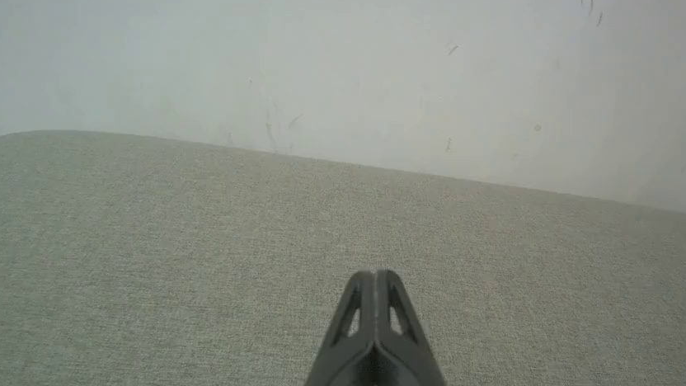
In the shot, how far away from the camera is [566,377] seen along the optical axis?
0.727 feet

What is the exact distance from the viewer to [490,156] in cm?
61.4

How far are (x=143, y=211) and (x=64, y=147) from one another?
180 millimetres

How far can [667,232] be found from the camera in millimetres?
398

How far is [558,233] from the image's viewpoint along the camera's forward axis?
1.184 ft

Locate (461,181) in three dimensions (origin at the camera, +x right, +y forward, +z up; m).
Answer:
(0.133, 0.453, 0.014)

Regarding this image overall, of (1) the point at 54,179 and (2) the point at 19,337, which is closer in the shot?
(2) the point at 19,337

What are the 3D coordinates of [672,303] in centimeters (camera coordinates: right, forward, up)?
(25.7, 28.6, -8.6)

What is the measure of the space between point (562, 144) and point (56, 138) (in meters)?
0.651

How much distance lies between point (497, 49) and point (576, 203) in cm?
23.4

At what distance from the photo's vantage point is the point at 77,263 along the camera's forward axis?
27.3 cm

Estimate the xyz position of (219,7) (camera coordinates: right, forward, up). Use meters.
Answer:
(-0.152, 0.542, 0.230)

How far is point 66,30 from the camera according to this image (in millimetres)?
571

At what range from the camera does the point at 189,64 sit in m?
0.581

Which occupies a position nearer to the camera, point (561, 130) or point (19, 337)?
point (19, 337)

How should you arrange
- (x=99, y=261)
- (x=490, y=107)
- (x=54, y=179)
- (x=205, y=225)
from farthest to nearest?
(x=490, y=107) → (x=54, y=179) → (x=205, y=225) → (x=99, y=261)

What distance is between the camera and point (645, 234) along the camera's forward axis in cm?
38.2

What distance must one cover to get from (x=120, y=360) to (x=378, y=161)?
1.538 feet

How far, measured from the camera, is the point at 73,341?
0.221 m

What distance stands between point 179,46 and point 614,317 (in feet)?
1.897

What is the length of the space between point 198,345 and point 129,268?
0.084m

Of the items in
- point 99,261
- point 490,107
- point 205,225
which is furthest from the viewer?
point 490,107

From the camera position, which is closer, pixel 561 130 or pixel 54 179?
pixel 54 179
